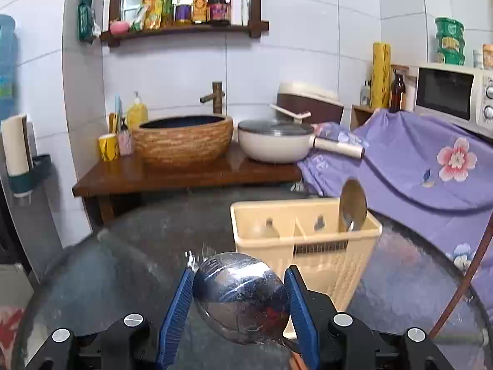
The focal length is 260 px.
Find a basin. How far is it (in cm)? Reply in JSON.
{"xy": [184, 143], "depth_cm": 77.4}
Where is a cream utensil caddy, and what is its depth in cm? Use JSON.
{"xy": [307, 247], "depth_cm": 21.2}
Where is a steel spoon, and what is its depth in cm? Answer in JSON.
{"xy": [240, 299], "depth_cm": 10.6}
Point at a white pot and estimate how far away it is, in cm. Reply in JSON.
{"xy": [273, 141], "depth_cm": 80.2}
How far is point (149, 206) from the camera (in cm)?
60.6
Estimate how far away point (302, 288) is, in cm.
9.8
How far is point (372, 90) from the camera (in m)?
1.074
